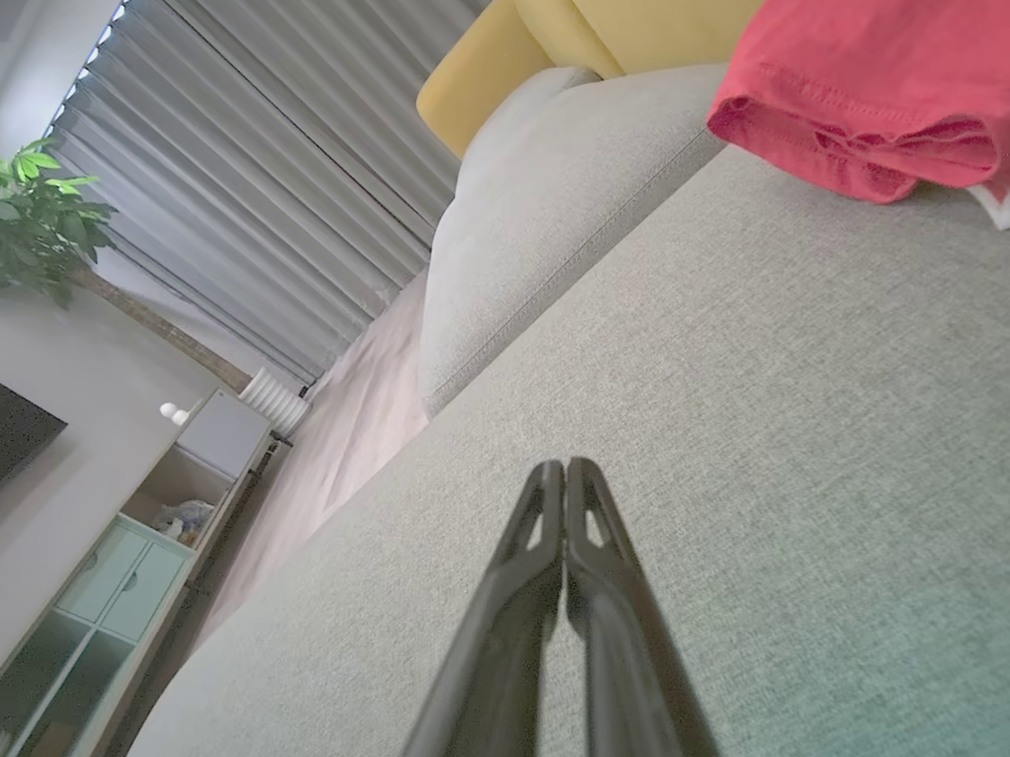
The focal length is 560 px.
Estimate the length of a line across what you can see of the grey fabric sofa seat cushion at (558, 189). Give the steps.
True size ~ 46.8 cm
Edges: (424, 315), (691, 67)
Apparent size = sqrt((691 - 424)**2 + (315 - 67)**2) = 364 px
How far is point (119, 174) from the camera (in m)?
3.137
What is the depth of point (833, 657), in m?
0.132
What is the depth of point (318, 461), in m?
2.378
